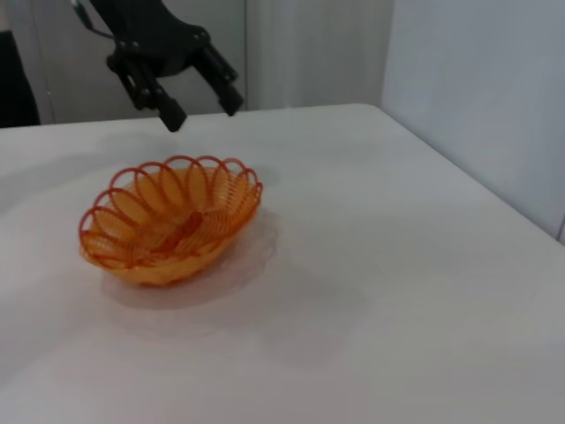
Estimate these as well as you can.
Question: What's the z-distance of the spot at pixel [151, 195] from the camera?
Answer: 520mm

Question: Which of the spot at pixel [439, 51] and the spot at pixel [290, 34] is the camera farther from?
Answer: The spot at pixel [290, 34]

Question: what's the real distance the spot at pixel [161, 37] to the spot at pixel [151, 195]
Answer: 147mm

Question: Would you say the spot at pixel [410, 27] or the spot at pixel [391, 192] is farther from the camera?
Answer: The spot at pixel [410, 27]

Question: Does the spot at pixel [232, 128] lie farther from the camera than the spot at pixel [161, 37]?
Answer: Yes

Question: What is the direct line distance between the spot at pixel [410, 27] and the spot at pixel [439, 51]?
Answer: 82mm

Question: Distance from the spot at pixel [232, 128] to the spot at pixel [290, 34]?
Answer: 896mm

